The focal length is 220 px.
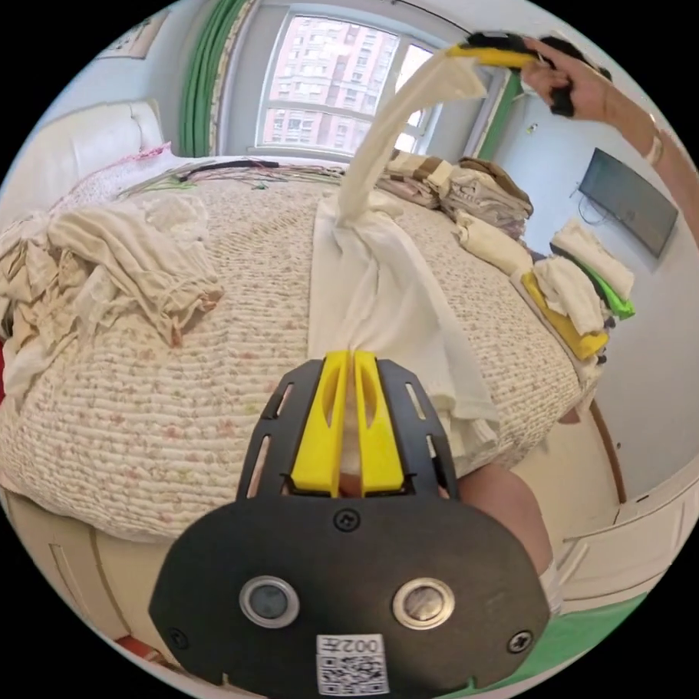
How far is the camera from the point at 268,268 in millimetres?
291

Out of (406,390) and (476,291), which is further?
(476,291)

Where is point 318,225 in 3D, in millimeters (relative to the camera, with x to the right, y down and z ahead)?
(-64, -253, 401)

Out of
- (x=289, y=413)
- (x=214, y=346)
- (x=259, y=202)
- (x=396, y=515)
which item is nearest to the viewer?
(x=396, y=515)

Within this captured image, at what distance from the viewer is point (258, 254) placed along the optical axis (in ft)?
1.029

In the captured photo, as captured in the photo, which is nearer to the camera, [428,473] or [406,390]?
[428,473]

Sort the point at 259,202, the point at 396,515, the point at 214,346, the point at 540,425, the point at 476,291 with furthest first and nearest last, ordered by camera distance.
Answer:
the point at 259,202
the point at 476,291
the point at 540,425
the point at 214,346
the point at 396,515

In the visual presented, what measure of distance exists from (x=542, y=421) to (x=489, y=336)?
167 millimetres

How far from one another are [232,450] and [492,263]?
2.322 feet

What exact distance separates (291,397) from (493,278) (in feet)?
1.886

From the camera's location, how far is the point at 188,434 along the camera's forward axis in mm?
138

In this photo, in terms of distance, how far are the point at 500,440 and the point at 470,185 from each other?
0.886 m

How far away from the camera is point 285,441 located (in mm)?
71

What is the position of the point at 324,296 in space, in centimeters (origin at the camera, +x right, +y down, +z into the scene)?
(-3.1, -6.7, 26.8)

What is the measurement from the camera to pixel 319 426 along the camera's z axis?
78mm

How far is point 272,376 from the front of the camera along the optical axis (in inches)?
7.36

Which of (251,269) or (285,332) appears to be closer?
(285,332)

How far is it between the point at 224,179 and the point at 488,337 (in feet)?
3.239

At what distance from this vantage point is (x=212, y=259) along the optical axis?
267 millimetres

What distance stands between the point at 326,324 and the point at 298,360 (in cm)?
5.7

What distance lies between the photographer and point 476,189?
1.946 ft

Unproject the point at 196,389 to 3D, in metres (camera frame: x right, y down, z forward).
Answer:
(-0.136, 0.035, 0.163)

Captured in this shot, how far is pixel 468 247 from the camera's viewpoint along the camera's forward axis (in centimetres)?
52.7
